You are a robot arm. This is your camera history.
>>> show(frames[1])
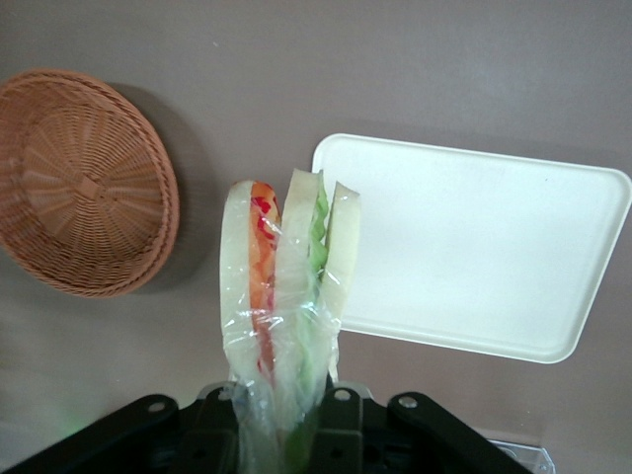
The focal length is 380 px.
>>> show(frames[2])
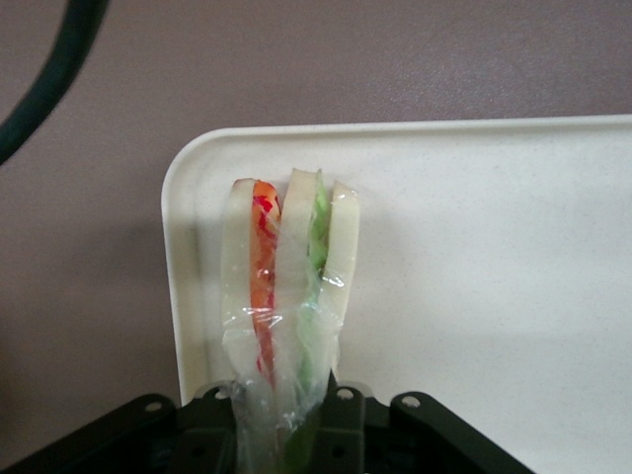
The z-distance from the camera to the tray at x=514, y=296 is 7.0 inches.
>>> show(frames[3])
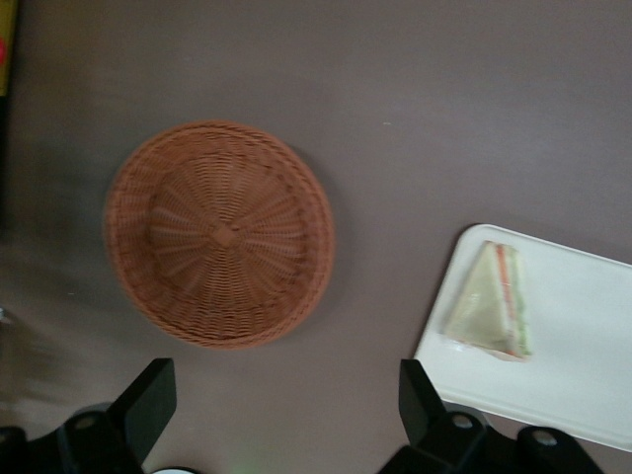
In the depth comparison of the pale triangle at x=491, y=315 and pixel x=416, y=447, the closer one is pixel x=416, y=447.
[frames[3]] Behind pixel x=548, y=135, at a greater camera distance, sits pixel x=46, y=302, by 3.6 inches.
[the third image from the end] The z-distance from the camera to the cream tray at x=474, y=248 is 19.4 inches.
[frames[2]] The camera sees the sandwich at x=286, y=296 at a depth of 5.2 inches.
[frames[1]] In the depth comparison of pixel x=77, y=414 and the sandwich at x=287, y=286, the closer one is the sandwich at x=287, y=286.
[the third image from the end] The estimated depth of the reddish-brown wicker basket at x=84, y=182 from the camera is 20.5 inches.
